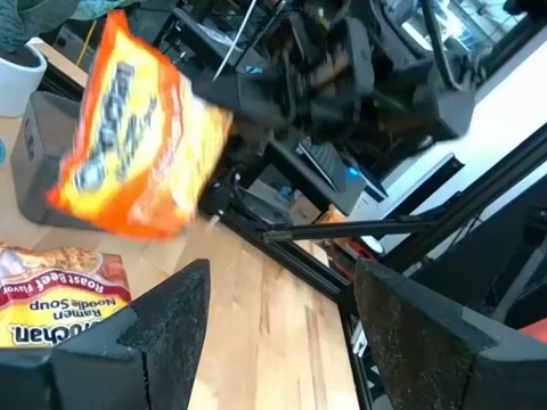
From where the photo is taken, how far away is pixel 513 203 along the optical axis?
292.8 cm

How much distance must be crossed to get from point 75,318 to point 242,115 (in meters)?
0.21

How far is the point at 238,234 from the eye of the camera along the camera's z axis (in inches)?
25.70

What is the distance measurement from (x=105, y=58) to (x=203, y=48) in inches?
36.90

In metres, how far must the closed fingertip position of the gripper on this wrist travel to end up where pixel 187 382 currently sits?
0.04

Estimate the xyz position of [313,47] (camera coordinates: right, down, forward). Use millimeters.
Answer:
(33, -133, 314)

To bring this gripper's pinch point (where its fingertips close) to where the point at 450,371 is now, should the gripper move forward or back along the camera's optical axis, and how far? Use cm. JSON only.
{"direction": "back", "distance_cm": 4.5}

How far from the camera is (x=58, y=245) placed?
0.37m

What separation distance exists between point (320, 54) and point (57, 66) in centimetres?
54.1

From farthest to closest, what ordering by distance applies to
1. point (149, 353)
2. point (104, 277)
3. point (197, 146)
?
1. point (104, 277)
2. point (197, 146)
3. point (149, 353)

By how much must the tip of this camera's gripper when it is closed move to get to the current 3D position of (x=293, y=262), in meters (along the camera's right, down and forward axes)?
(0.033, 0.087, 0.580)

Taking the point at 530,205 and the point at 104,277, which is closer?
the point at 104,277

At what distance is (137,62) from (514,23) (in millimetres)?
4152

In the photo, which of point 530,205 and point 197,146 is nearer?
point 197,146

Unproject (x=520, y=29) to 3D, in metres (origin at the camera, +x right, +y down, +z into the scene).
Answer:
(2.127, -1.525, 3.339)

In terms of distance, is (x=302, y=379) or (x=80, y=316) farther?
(x=302, y=379)

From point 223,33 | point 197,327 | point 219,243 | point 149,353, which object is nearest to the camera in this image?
point 149,353

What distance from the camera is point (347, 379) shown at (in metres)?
0.56

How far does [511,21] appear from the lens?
341.1cm

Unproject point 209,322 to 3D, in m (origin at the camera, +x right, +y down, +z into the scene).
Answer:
(-0.079, 0.144, 0.444)

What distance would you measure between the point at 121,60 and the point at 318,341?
0.50 metres

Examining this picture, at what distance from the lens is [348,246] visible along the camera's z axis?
3.26 m

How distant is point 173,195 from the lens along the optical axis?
27.6 centimetres

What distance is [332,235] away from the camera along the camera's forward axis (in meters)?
0.65

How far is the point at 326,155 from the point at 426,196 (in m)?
2.18

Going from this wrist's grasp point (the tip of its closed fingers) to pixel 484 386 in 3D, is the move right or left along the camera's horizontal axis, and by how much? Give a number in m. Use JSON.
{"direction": "right", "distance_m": 0.030}

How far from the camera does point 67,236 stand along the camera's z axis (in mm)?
385
